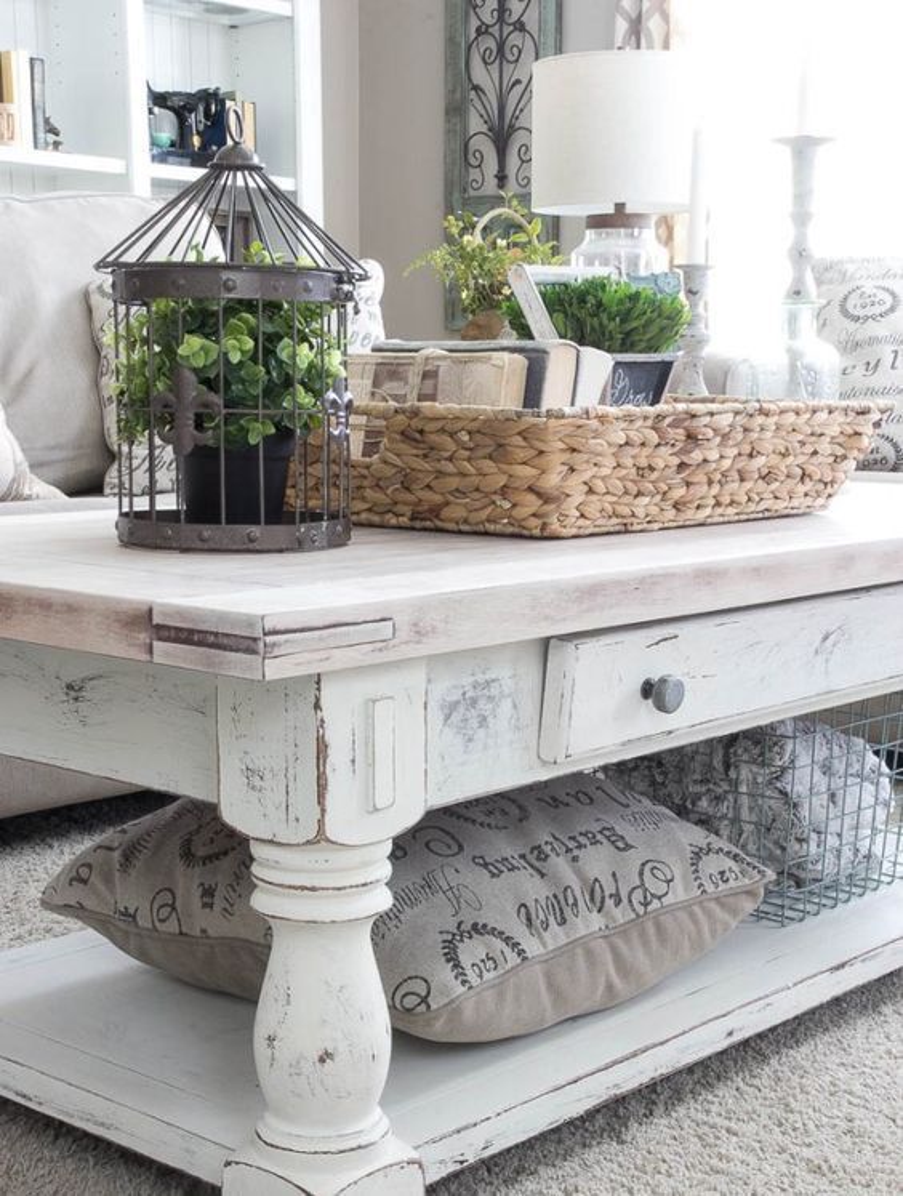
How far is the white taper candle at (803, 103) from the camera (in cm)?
173.4
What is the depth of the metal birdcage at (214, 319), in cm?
111.2
